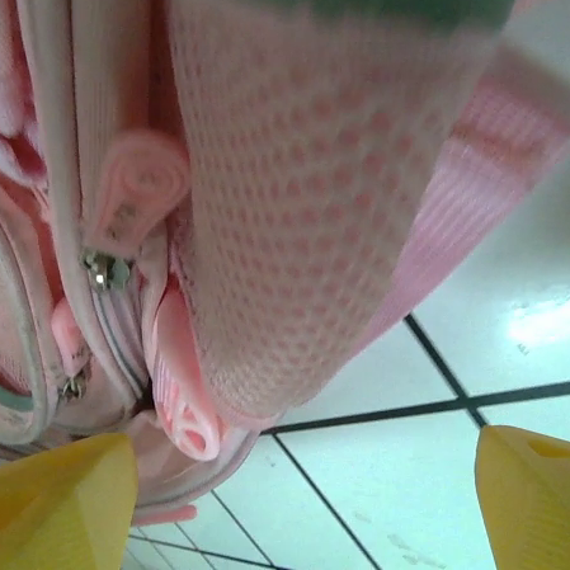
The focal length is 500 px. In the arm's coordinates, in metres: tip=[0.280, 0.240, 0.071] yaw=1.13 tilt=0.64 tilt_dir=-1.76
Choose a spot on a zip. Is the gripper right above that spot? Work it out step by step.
Zip: pixel (107, 269)
Spot straight below the gripper: (425, 300)
Error right in the picture ≈ -0.054 m
Error up in the picture ≈ 0.020 m
Picture right, in the arm's axes = (cos(yaw), sin(yaw)) = (cos(1.13), sin(1.13)) = (0.427, 0.904)
Picture up, in the arm's axes = (-sin(yaw), cos(yaw)) = (-0.904, 0.427)
Move = error right × picture right + error up × picture up = -0.054 × (0.427, 0.904) + 0.020 × (-0.904, 0.427) = (-0.041, -0.040) m
New position = tip + move = (0.280, 0.240) + (-0.041, -0.040) = (0.239, 0.200) m
Length of the move = √((-0.041)² + (-0.040)²) = 0.057 m
Lined up (within 0.02 m)? 0.057 ≥ 0.02, so no
